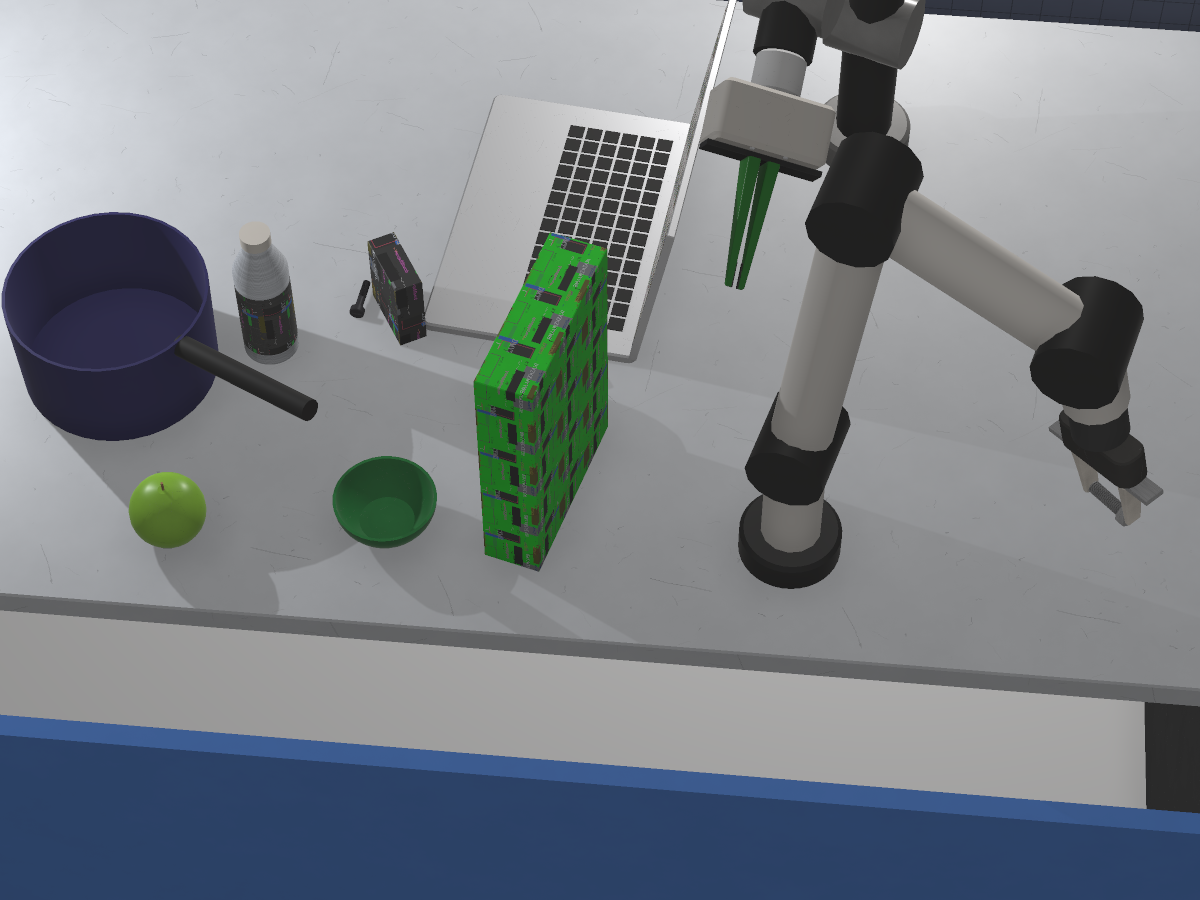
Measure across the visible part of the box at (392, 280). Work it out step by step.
Real span ≈ 11.0 cm
Edges: (371, 240), (423, 336)
Span in the image = √((423 − 371)² + (336 − 240)²) = 109 px
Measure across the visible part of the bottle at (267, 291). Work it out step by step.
Real span ≈ 5.4 cm
Edges: (236, 297), (291, 288)
Span in the image = √((291 − 236)² + (297 − 288)²) = 56 px
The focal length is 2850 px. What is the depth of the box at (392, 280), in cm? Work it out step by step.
Depth = focal length × real span ÷ span in the image = 2850 × 11.0 ÷ 109 = 287.6 cm
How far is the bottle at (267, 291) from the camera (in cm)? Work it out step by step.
Depth = focal length × real span ÷ span in the image = 2850 × 5.4 ÷ 56 = 274.8 cm
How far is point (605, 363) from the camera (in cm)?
271.1
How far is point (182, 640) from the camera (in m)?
3.39
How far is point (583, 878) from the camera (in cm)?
257.9
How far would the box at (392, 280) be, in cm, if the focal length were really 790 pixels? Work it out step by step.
Depth = focal length × real span ÷ span in the image = 790 × 11.0 ÷ 109 = 79.7 cm
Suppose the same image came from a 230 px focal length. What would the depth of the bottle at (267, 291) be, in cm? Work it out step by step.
Depth = focal length × real span ÷ span in the image = 230 × 5.4 ÷ 56 = 22.2 cm
